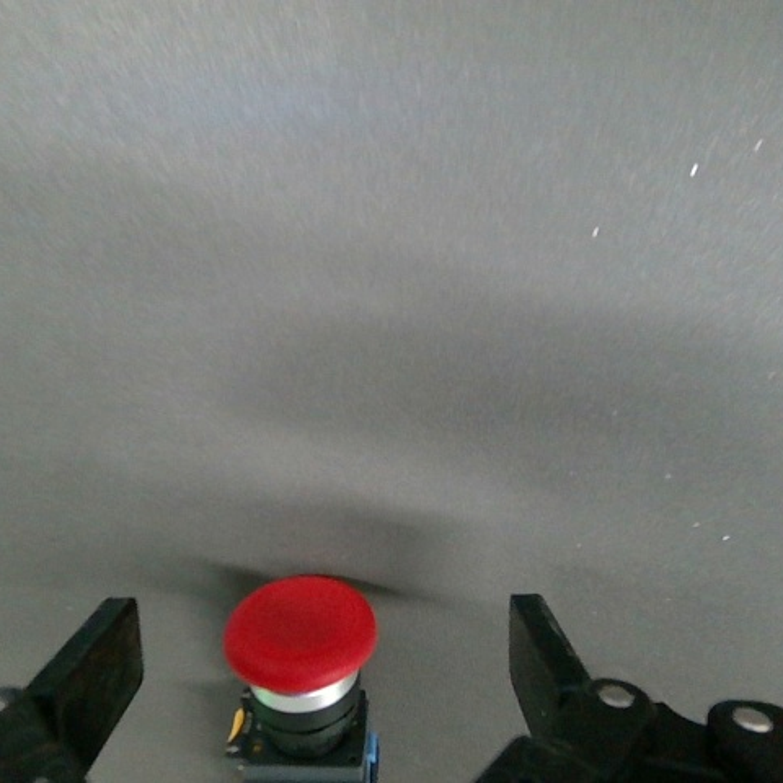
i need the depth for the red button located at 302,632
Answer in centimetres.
15.9
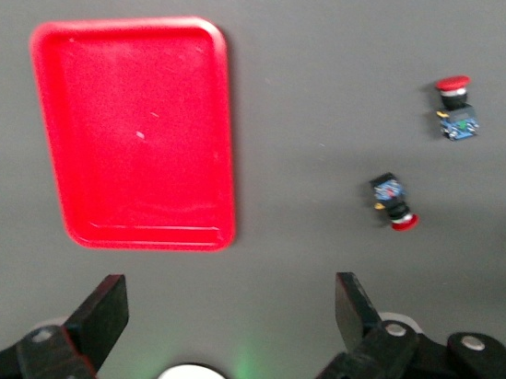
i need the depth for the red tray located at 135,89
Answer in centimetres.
50.9
